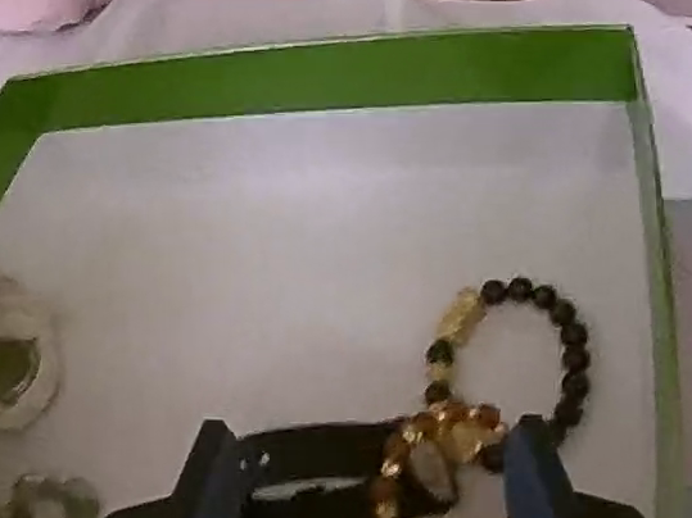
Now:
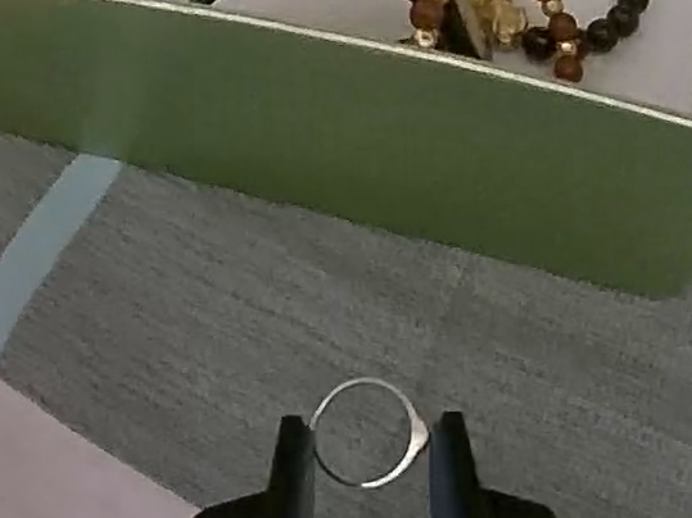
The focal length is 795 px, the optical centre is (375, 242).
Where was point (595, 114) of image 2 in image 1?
out of view
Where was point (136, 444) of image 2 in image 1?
out of view
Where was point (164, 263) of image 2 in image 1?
out of view
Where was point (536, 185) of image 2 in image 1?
out of view
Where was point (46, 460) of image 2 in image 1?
out of view
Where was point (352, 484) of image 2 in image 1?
out of view
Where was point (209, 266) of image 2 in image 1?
out of view
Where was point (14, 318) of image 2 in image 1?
out of view
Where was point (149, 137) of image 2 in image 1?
out of view
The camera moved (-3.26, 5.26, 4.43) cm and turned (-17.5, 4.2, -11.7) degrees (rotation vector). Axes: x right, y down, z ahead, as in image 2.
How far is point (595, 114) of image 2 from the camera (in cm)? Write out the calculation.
In image 1: out of view, so can't triangulate
Depth by eye ≈ 13.0 cm
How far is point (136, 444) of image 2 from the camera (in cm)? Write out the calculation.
In image 1: out of view, so can't triangulate
Depth by eye ≈ 17.5 cm
